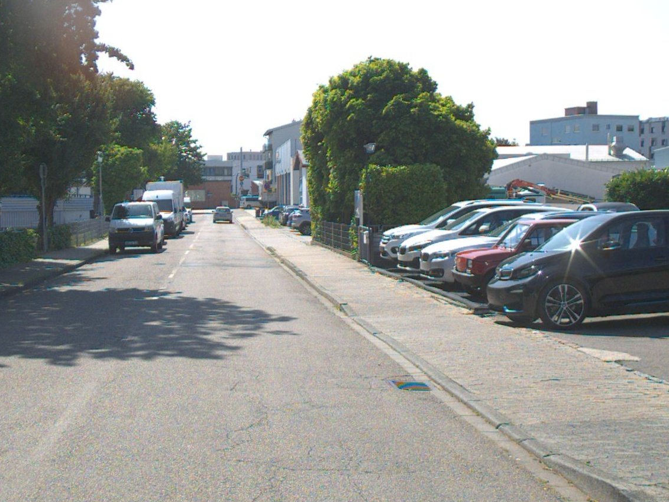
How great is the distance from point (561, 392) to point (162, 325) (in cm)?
680

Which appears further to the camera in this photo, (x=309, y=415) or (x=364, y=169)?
(x=364, y=169)

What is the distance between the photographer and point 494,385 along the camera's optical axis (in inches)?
359

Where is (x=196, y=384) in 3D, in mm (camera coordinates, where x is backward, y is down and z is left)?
(-8918, 1194, 1291)

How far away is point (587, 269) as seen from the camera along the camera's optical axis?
13.7m

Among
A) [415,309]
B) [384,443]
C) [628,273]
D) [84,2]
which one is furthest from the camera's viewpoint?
[84,2]

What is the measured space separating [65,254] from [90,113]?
21.1 ft

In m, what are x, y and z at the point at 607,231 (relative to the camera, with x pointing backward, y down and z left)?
(-13.94, -0.27, -3.85)

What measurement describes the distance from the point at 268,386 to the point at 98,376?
1698 mm

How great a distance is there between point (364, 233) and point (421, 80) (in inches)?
266

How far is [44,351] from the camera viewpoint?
1107cm

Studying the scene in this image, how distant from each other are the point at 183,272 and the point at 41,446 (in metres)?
18.9

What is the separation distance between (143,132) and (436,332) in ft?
210

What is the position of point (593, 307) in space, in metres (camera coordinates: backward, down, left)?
(-13.77, 0.75, -3.61)

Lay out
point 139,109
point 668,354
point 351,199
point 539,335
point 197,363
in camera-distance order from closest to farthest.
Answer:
point 197,363 → point 668,354 → point 539,335 → point 351,199 → point 139,109

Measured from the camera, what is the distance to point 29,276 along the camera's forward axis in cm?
2401

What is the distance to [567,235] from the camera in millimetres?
15051

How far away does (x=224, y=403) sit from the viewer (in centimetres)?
813

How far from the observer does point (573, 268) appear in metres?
13.7

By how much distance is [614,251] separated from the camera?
13.8m

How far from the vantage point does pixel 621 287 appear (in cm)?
1383

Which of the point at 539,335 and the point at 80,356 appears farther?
the point at 539,335

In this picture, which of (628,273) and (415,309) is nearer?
(628,273)
